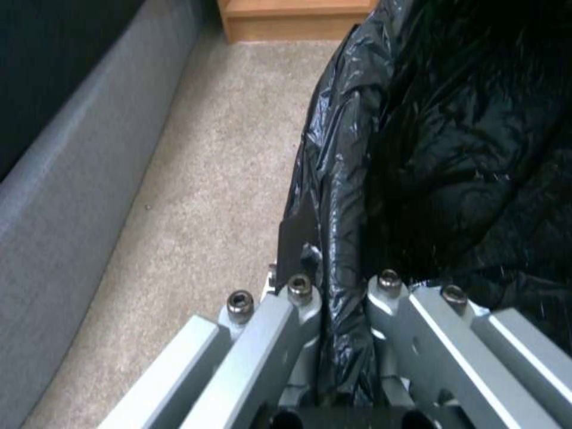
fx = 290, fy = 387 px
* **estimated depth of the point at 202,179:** 58.4 cm.
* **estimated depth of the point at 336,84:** 13.5 cm.
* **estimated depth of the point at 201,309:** 45.5 cm.
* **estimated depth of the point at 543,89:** 18.9 cm.
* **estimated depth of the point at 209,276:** 48.0 cm.
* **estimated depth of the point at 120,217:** 54.1 cm.
